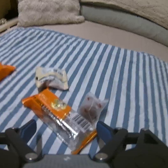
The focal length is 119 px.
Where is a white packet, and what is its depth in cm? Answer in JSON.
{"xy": [52, 79], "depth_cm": 23.9}
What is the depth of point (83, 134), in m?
0.156
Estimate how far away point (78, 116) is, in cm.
17.4
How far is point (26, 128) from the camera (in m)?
0.106
